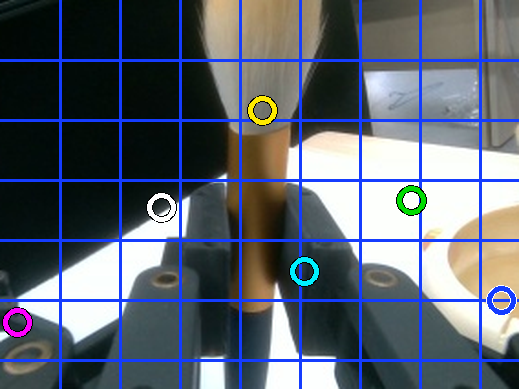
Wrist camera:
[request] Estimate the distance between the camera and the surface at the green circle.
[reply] 16.0 inches.
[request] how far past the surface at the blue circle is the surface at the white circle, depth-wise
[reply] 41.9 inches.
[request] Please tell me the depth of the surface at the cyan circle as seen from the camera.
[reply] 3.1 inches.
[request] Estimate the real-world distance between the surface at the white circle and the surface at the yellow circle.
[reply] 49.3 inches.
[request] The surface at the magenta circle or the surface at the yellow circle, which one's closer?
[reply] The surface at the yellow circle.
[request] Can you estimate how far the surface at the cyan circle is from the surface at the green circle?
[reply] 14.1 inches.
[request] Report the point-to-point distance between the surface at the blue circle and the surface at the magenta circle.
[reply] 10.4 inches.
